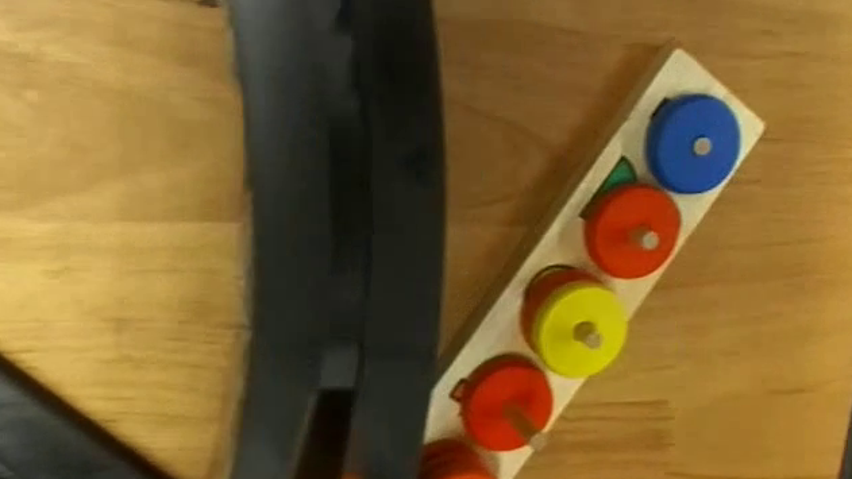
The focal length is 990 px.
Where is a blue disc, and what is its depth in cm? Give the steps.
Pixel: (691, 131)
Edge pixels: (693, 95), (693, 193)
Apparent span = 193 − 95 = 98 px
Real span ≈ 3.7 cm
Depth = focal length × real span ÷ apparent span = 990 × 3.7 ÷ 98 = 37.4 cm
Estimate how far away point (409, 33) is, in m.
0.30
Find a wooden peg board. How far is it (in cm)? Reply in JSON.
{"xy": [488, 337], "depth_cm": 38.4}
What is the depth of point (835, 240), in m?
0.43
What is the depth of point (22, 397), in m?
0.34
